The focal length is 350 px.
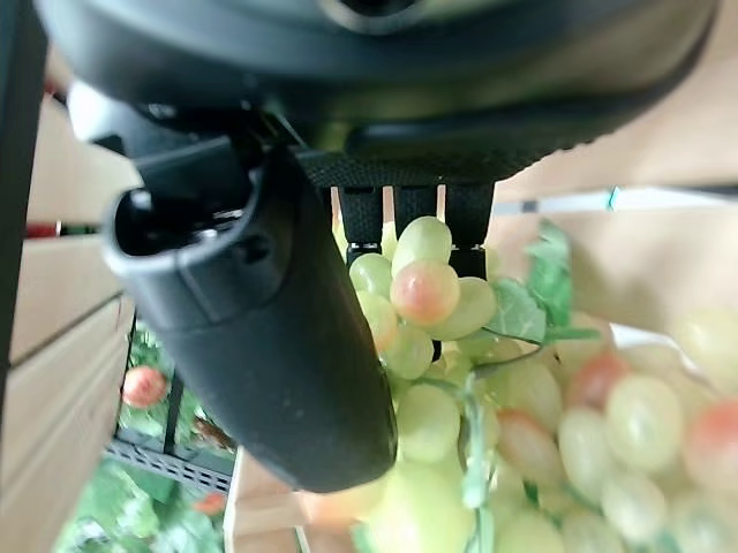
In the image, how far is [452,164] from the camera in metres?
0.08

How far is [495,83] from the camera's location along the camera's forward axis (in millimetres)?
45

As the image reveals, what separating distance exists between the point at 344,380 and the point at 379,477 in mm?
48

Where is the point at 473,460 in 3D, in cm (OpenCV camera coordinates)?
(3.7, 6.0, 11.9)

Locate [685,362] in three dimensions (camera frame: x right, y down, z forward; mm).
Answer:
(109, 26, 117)

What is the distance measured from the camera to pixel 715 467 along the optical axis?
0.318 feet

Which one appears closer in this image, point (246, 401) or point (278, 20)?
point (278, 20)

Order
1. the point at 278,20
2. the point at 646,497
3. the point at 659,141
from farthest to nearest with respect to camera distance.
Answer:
the point at 659,141, the point at 646,497, the point at 278,20

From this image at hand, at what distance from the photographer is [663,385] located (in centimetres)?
11.1

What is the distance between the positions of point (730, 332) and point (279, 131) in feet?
0.48

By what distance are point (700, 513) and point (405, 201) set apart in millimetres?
131

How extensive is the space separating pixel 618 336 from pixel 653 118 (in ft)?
0.33

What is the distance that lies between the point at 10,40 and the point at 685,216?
264 mm

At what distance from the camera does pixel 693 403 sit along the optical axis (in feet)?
0.35

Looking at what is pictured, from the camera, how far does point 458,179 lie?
0.289ft

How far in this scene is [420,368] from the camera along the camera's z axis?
11.4 centimetres

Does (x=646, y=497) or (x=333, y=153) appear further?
(x=646, y=497)

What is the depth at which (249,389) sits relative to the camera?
0.203 feet

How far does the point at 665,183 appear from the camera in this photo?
0.477 feet

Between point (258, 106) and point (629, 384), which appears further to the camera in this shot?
point (629, 384)

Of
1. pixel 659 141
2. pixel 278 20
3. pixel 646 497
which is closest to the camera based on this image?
pixel 278 20

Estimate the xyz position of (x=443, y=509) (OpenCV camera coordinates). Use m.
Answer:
(0.025, 0.073, 0.112)

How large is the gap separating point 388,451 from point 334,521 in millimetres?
42
